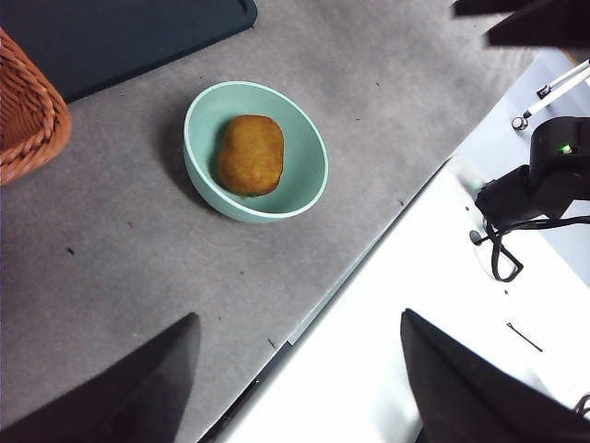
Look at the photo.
Is the bowl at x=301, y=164 within a radius of 20 centimetres around the gripper fingertips? Reply YES or NO. NO
